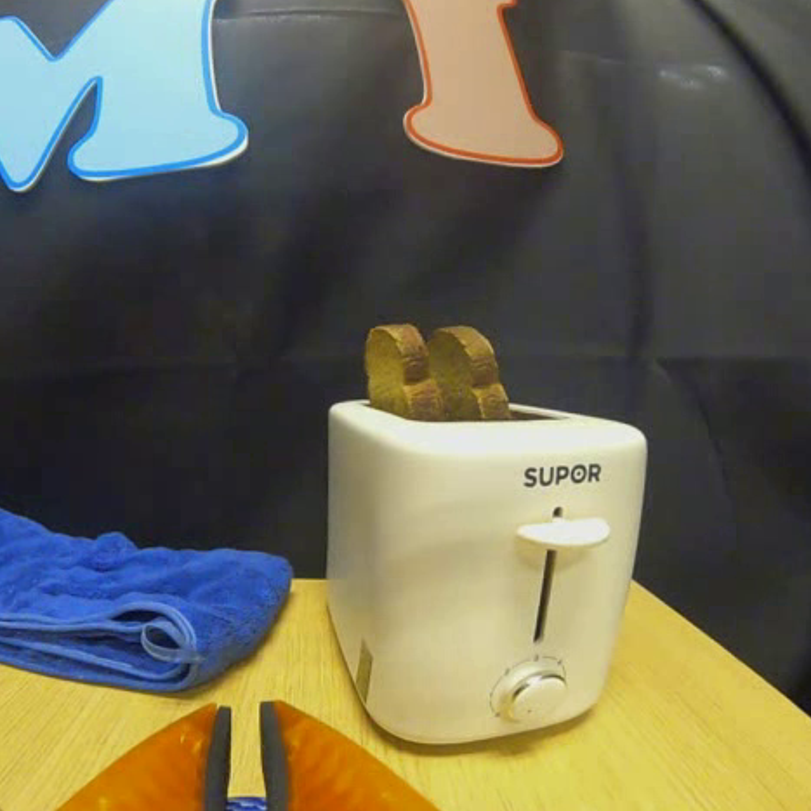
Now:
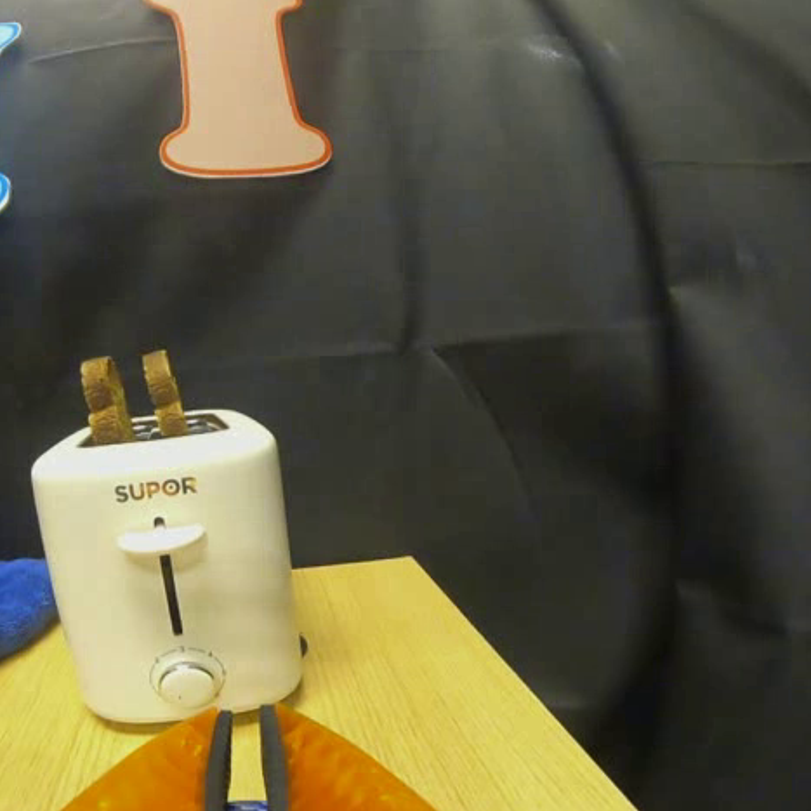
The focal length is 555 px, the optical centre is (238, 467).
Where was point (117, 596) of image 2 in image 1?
[489, 595]
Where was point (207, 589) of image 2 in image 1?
[578, 592]
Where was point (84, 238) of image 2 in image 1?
[326, 200]
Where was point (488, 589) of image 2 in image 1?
[682, 608]
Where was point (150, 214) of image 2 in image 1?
[387, 186]
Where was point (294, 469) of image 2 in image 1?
hidden
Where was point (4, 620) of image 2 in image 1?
[239, 623]
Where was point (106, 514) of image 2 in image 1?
[506, 500]
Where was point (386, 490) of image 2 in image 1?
hidden
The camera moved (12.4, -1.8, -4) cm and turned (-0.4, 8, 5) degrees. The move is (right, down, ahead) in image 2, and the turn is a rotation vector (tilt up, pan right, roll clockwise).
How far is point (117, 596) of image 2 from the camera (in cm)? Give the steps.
Match in image 1: (489, 595)
Lens distortion: too large to triangulate
Depth ≈ 23.9 cm
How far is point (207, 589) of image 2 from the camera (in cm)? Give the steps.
Match in image 1: (578, 592)
Lens distortion: too large to triangulate
Depth ≈ 24.2 cm
